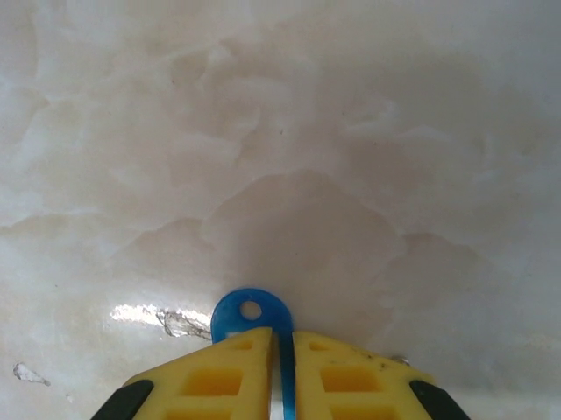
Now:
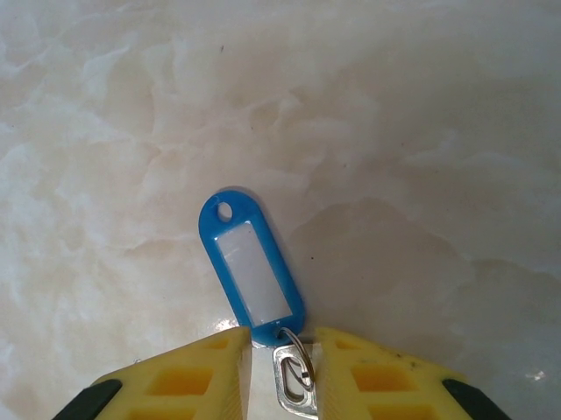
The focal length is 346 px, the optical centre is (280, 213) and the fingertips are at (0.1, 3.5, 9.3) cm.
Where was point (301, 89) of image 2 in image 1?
[233, 41]
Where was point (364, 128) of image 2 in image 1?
[303, 92]
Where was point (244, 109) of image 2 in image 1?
[164, 58]
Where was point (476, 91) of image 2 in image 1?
[417, 62]
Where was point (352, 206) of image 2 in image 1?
[289, 178]
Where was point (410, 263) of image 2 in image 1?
[345, 238]
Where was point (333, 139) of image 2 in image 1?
[269, 102]
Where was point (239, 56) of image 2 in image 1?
out of view
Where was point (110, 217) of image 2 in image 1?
out of view
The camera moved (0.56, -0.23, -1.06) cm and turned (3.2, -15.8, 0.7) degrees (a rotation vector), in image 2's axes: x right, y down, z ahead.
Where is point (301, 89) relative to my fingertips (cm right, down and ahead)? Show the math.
Match in image 1: (233, 41)
Lens distortion: small
Corrected for the turn = (233, 41) rotated by (-3.2, 15.8, -0.7) degrees = (327, 65)
Shift in x = 327 - 301 = 26 px
Pixels from centre = 327 - 280 = 47 px
Depth = (focal length × move right - pixels from centre × move ahead) / shift = (346 × 0.56 - 47 × (-1.06)) / 26 = (193.76 - (-49.82)) / 26 = 243.58 / 26 = 9.4 cm
Right of the camera = (x - centre x) × depth / focal length = (301 - 280) × 9.4 / 346 = 0.6 cm
Down from the camera = (y - centre y) × depth / focal length = (89 - 213) × 9.4 / 346 = -3.4 cm
From the fingertips = (right, down, depth) - fingertips = (0.6, -3.4, 9.4) - (0.1, 3.5, 9.3) = (0.5, -6.9, 0.1) cm
Would closing now pinch that exact spot? no
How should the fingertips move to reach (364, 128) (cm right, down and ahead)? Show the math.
Match in image 1: (303, 92)
Lens distortion: small
Corrected for the turn = (303, 92) rotated by (-3.2, 15.8, -0.7) degrees = (400, 106)
Shift in x = 400 - 364 = 36 px
Pixels from centre = 400 - 280 = 120 px
Depth = (focal length × move right - pixels from centre × move ahead) / shift = (346 × 0.56 - 120 × (-1.06)) / 36 = (193.76 - (-127.2)) / 36 = 320.96 / 36 = 8.9 cm
Right of the camera = (x - centre x) × depth / focal length = (364 - 280) × 8.9 / 346 = 2.2 cm
Down from the camera = (y - centre y) × depth / focal length = (128 - 213) × 8.9 / 346 = -2.2 cm
From the fingertips = (right, down, depth) - fingertips = (2.2, -2.2, 8.9) - (0.1, 3.5, 9.3) = (2.1, -5.7, -0.4) cm
Would closing now pinch that exact spot? no
